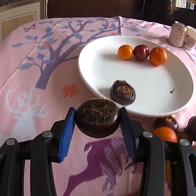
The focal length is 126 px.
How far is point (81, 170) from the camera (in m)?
0.131
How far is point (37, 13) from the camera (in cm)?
90.1
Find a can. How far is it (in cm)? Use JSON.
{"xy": [177, 37], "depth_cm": 37.4}
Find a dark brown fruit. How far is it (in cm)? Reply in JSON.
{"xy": [97, 121], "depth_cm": 10.1}
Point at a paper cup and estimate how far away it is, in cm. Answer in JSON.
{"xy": [193, 37], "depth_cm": 34.7}
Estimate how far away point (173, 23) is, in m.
0.971
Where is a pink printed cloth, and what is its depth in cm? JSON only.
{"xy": [17, 88], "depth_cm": 21.7}
